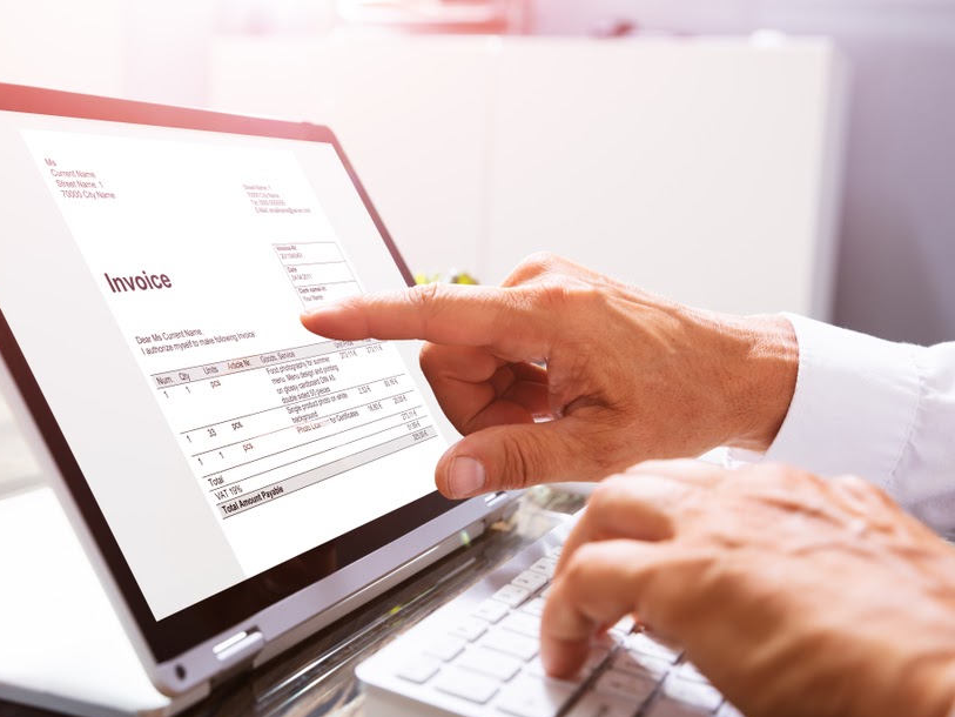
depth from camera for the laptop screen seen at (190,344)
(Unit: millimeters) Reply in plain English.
The laptop screen seen at (190,344) has a depth from the camera of 515 millimeters.

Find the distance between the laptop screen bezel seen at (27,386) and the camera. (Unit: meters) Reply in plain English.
The z-distance from the camera to the laptop screen bezel seen at (27,386) is 0.46 meters.

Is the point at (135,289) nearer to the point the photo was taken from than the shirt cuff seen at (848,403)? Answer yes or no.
yes

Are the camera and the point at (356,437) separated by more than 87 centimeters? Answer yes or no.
no

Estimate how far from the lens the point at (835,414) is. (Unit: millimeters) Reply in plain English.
The depth of the point at (835,414) is 650 millimeters.

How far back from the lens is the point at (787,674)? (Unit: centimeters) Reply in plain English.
The point at (787,674) sits 42 centimeters from the camera.

